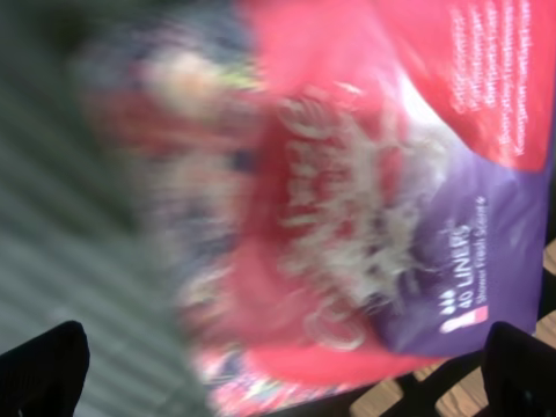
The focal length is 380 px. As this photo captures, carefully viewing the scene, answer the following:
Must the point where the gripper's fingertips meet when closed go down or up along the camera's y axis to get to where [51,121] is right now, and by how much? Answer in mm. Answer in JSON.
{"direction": "up", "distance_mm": 65}

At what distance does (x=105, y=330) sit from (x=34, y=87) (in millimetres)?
105

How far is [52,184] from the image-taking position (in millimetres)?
140

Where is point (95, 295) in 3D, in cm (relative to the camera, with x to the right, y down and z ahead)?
(-7.9, 3.8, 16.1)

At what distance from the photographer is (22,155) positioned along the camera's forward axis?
135 mm

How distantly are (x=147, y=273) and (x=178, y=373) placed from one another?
0.191 feet

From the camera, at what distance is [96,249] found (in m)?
0.153

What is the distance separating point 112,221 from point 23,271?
0.141 feet

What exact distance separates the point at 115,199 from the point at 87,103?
37 mm

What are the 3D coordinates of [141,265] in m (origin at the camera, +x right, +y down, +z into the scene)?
(-0.058, 0.024, 0.159)

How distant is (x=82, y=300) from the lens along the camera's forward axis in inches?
6.36

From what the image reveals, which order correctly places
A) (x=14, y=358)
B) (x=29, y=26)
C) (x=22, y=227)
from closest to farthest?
1. (x=14, y=358)
2. (x=29, y=26)
3. (x=22, y=227)

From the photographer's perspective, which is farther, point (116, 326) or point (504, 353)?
point (116, 326)

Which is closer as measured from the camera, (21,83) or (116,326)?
(21,83)

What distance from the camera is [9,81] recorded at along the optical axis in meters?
0.124

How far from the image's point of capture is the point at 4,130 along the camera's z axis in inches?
5.12

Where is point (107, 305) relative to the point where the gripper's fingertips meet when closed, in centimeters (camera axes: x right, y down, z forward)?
(-7.4, 0.8, 6.9)

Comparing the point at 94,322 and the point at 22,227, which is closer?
the point at 22,227

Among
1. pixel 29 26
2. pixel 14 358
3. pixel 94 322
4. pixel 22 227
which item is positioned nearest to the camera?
pixel 14 358

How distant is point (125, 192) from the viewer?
14.6 cm

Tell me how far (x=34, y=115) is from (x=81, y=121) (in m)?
0.015

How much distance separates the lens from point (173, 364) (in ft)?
0.595

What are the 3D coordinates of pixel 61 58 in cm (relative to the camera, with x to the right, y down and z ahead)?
(-7.2, -5.0, 12.4)

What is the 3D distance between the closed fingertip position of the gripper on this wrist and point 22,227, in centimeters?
11.3

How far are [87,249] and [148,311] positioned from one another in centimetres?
3.9

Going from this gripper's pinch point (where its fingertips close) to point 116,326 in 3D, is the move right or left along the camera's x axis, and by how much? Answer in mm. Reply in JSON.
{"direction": "left", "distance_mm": 72}

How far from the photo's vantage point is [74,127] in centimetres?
13.4
